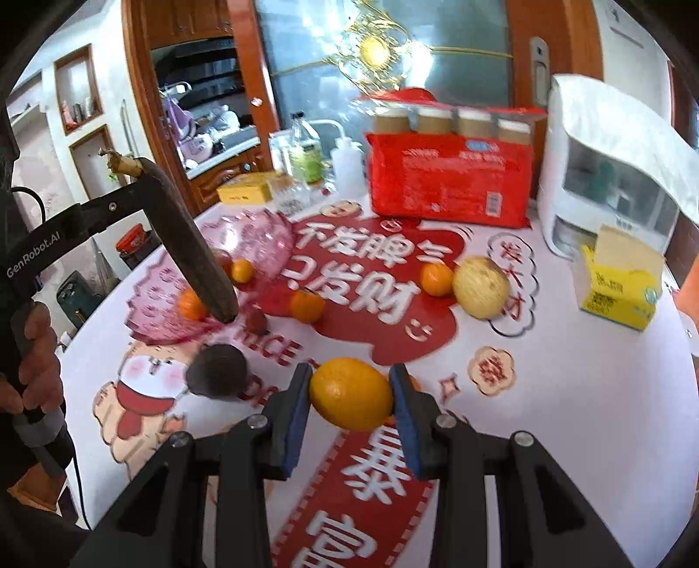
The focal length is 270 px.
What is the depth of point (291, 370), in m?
0.271
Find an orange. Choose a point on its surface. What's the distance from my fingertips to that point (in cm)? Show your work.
Where the fingertips would meet: at (352, 374), depth ≈ 12.9 cm
Orange: at (307, 306), depth ≈ 29.5 cm
Forward = object depth − fingertip depth = 29.5 − 12.9 = 16.6 cm
Right of the fingertips ≈ -4.9 cm
Down from the fingertips ≈ -3.0 cm
Distance = √(forward² + right² + down²) = √(16.6² + (-4.9)² + (-3.0)²) = 17.6 cm
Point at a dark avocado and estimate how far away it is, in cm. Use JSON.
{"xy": [217, 370], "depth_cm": 22.7}
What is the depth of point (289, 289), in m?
0.361
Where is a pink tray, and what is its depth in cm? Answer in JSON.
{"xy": [245, 238], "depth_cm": 41.1}
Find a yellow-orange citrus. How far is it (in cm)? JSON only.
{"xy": [351, 394], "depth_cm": 10.0}
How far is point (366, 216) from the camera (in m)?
0.478
